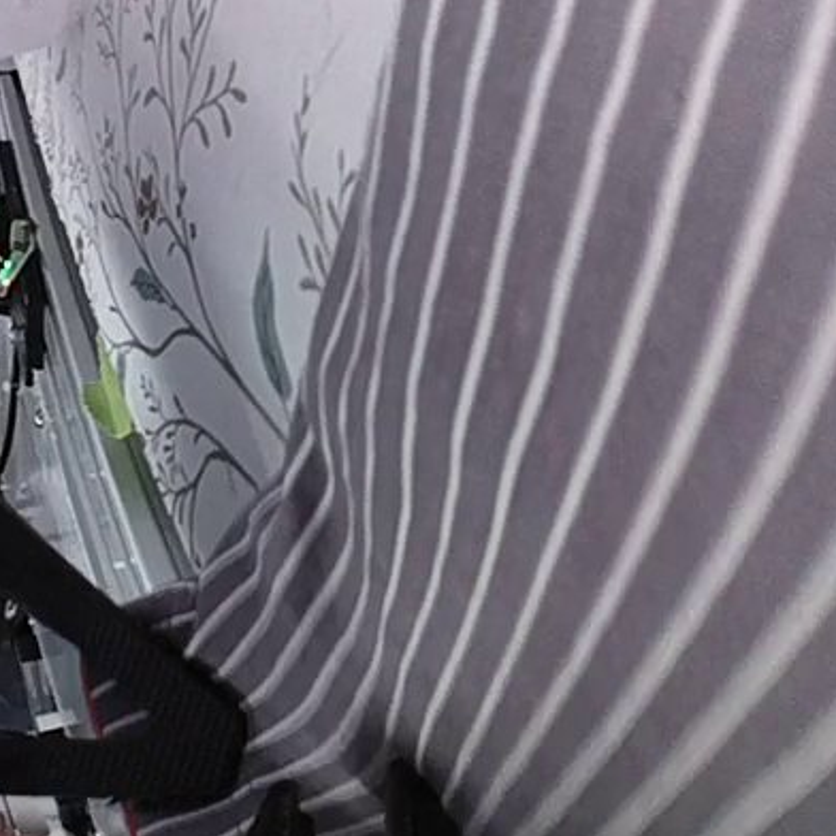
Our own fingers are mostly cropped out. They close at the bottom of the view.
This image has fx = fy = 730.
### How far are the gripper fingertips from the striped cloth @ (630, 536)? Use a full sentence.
From the end effector fingertips to the striped cloth @ (630, 536) it is 58 mm.

